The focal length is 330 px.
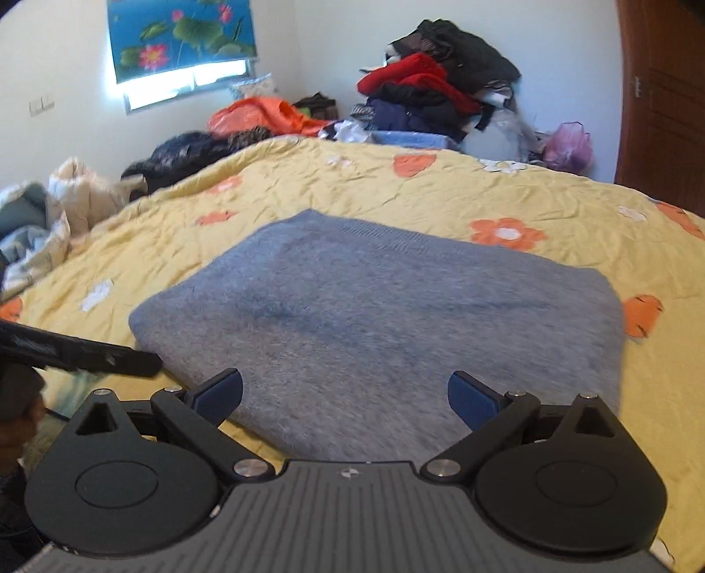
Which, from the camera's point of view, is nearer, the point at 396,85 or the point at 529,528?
the point at 529,528

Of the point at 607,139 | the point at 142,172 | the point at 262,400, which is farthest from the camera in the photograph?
the point at 607,139

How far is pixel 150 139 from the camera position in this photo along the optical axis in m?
1.716

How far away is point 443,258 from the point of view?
0.313m

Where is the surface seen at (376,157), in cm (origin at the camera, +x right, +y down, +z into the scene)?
(6.2, -30.7, 68.4)

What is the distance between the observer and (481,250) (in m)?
0.314

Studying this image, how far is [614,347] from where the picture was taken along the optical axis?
0.181 m

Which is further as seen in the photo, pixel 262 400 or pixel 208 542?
pixel 262 400

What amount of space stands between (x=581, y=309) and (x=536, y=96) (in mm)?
2200

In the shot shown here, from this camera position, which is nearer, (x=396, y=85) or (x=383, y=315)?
(x=383, y=315)

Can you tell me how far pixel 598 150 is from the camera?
60.85 inches

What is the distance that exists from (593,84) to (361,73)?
1793 millimetres

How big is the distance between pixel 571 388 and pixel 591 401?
0.123m

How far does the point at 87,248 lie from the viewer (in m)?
0.529

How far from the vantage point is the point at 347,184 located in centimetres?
55.1

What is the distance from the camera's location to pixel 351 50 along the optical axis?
215.5 centimetres

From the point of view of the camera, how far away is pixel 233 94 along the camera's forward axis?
192.2 centimetres

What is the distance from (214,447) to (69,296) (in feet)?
1.585

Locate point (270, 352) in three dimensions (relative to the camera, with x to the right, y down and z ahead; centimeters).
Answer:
(-5.7, 4.1, 23.2)

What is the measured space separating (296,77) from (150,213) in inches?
104.33

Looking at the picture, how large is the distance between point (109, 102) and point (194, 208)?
1796 millimetres

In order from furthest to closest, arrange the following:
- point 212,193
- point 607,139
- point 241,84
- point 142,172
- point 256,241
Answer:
point 241,84 > point 607,139 > point 142,172 > point 212,193 > point 256,241

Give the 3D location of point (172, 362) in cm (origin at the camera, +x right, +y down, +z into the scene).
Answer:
(-13.9, 5.3, 23.1)
